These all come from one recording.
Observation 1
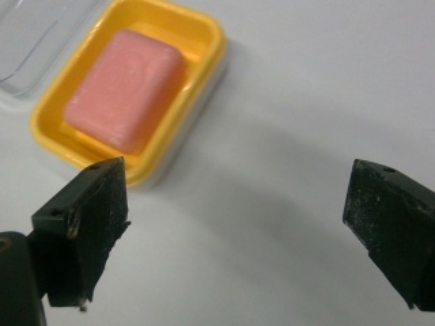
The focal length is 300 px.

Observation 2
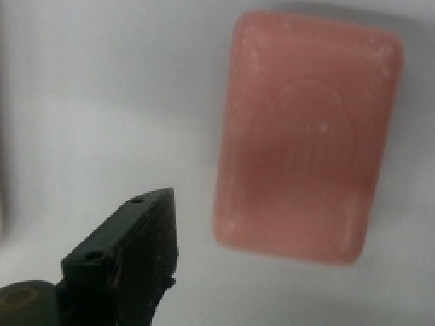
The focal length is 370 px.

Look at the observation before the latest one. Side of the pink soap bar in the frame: left.
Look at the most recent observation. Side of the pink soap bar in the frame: right.
